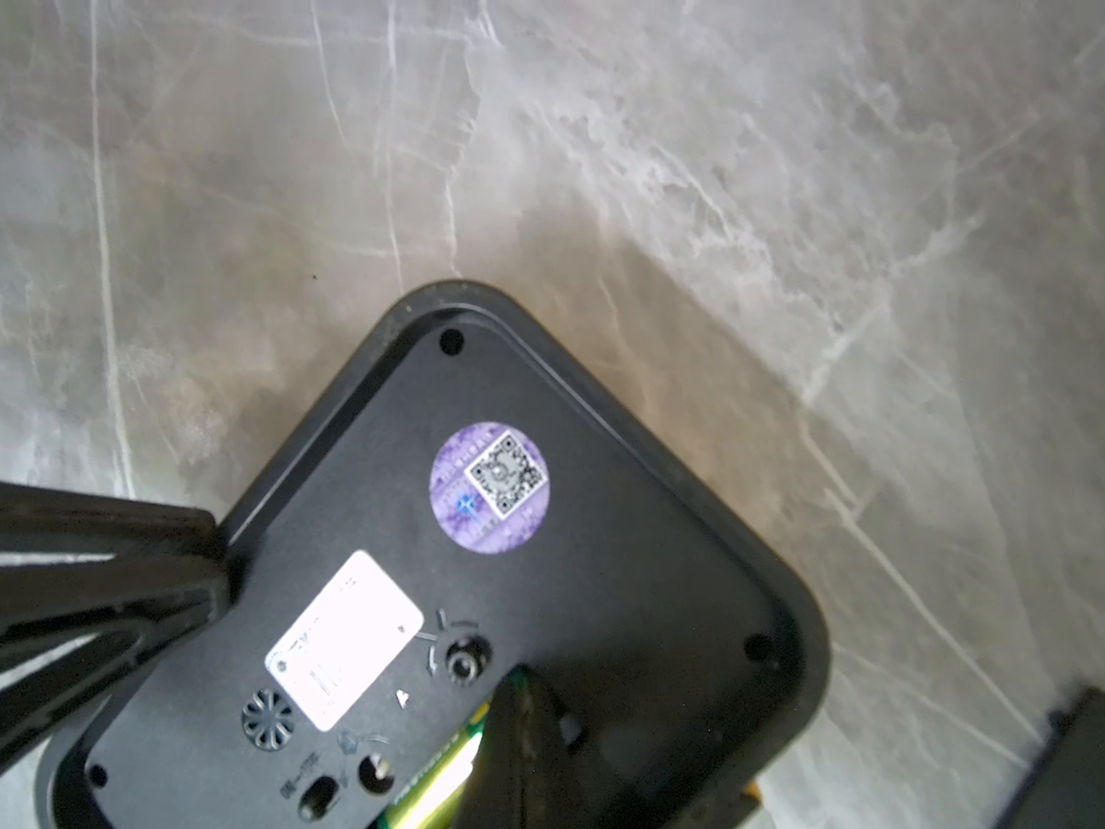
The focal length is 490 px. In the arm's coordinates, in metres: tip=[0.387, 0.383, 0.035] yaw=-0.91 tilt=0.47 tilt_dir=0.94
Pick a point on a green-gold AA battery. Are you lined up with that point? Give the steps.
Green-gold AA battery: at (433, 788)
Spot straight below the gripper: (536, 635)
Gap right in the picture ≈ -0.017 m
Gap up in the picture ≈ -0.016 m
Picture right, in the arm's axes = (cos(yaw), sin(yaw)) = (cos(-0.91), sin(-0.91)) = (0.614, -0.790)
Picture up, in the arm's axes = (-sin(yaw), cos(yaw)) = (0.790, 0.614)
Move = gap right × picture right + gap up × picture up = -0.017 × (0.614, -0.790) + (-0.016) × (0.790, 0.614) = (-0.023, 0.004) m
Target = tip + move = (0.387, 0.383) + (-0.023, 0.004) = (0.364, 0.387) m
Length of the move = √((-0.023)² + 0.004²) = 0.023 m
Lined up (within 0.02 m)? 0.023 ≥ 0.02, so no
